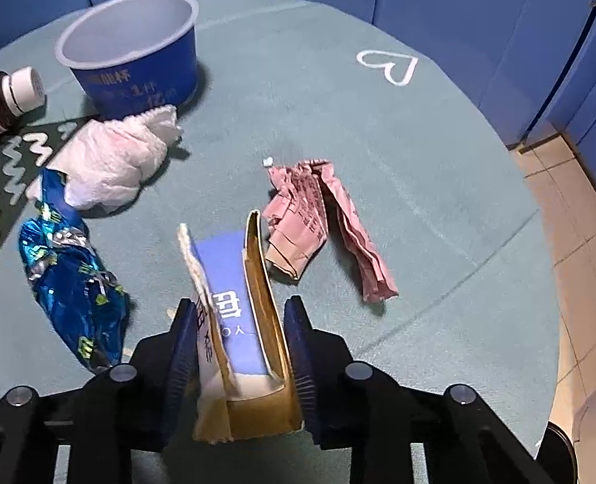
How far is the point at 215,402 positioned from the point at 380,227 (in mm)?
105

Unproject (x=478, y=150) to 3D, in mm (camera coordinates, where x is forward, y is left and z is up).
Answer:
(191, -113, 53)

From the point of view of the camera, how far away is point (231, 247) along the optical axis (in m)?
0.140

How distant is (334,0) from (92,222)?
1.367ft

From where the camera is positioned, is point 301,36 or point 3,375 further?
point 301,36

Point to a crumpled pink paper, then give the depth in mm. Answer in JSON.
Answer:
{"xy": [315, 219], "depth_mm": 145}

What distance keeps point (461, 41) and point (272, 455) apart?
0.675 meters

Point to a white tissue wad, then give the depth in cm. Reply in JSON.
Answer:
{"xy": [115, 162], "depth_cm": 13.9}

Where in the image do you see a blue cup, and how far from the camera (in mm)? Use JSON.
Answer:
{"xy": [138, 59], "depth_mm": 136}

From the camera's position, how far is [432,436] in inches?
2.82

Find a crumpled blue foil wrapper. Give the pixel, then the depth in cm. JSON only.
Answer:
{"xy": [73, 281], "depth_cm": 10.9}

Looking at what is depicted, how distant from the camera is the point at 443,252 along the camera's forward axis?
15.8 cm

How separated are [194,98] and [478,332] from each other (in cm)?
19.9

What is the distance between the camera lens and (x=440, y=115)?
7.90 inches

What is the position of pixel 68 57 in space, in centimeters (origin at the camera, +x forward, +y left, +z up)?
(14.3, 12.4, 10.3)

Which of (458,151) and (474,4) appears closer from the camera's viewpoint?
(458,151)

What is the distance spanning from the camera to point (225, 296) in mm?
127

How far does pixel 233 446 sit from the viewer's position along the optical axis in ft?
0.378

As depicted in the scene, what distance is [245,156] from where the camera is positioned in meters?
0.173

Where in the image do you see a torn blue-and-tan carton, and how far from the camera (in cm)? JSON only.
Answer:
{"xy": [241, 316], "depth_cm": 12.2}

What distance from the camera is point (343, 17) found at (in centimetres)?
24.9

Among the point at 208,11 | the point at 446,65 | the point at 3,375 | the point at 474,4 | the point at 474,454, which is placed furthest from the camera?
the point at 446,65
